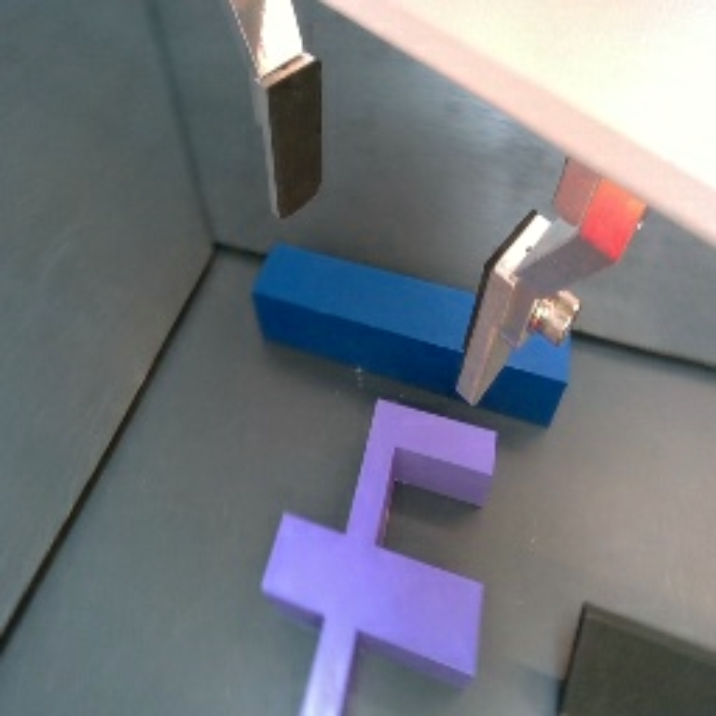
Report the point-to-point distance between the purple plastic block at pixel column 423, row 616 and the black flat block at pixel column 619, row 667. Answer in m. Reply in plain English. Estimated: 0.083 m.
